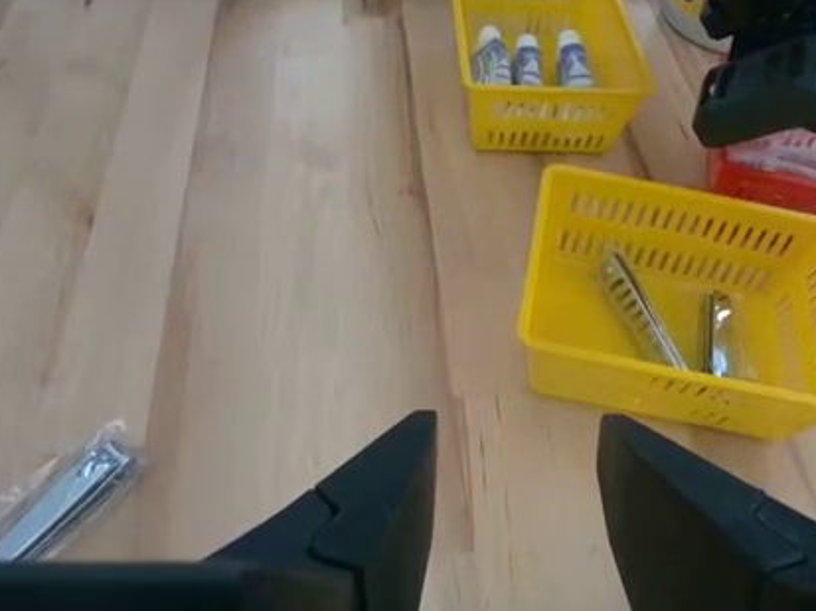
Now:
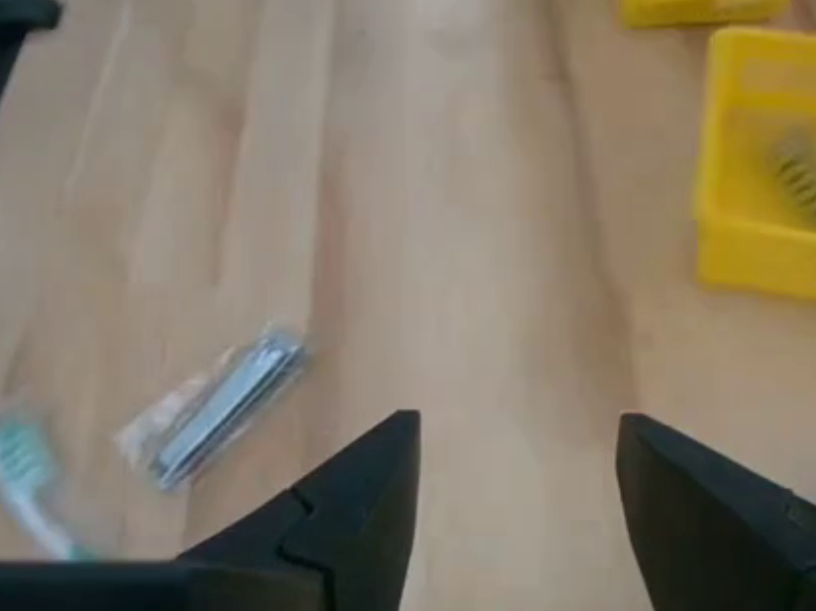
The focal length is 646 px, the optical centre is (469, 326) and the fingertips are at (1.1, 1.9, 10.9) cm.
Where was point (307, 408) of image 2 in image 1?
[137, 523]
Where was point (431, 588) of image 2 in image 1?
out of view
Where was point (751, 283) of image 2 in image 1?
[578, 395]
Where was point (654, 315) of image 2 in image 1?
[490, 422]
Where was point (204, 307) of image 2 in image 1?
[26, 419]
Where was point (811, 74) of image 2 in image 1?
[623, 208]
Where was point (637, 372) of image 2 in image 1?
[472, 480]
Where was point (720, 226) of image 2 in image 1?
[540, 349]
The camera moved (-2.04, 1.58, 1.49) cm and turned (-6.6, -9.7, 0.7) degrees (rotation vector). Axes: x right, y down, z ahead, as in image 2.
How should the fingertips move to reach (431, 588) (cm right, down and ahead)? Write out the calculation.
Match in image 1: out of view, so can't triangulate
Depth by eye ~ 23.6 cm
Right of the camera = (x - centre x) * depth / focal length = (431 - 469) * 23.6 / 646 = -1.4 cm
Down from the camera = (y - centre y) * depth / focal length = (588 - 326) * 23.6 / 646 = 9.6 cm
Offset = (right, down, depth) - fingertips = (-1.4, 9.6, 23.6) - (1.1, 1.9, 10.9) = (-2.5, 7.7, 12.7) cm
Between the fingers? no
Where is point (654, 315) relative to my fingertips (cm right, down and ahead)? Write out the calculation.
Match in image 1: (490, 422)
Lens distortion: small
Without the rotation = (490, 422) rotated by (6.6, 9.7, -0.7) degrees = (601, 347)
Parallax in x = 601 - 654 = -53 px
Pixels from centre = 601 - 469 = 132 px
Depth = (focal length * move right - pixels from centre * move ahead) / parallax = (646 * (-2.04) - 132 * 1.49) / (-53) = (-1317.84 - 196.68) / (-53) = -1514.52 / (-53) = 28.6 cm
Right of the camera = (x - centre x) * depth / focal length = (654 - 469) * 28.6 / 646 = 8.2 cm
Down from the camera = (y - centre y) * depth / focal length = (315 - 326) * 28.6 / 646 = -0.5 cm
Offset = (right, down, depth) - fingertips = (8.2, -0.5, 28.6) - (1.1, 1.9, 10.9) = (7.1, -2.4, 17.7) cm
Between the fingers? no
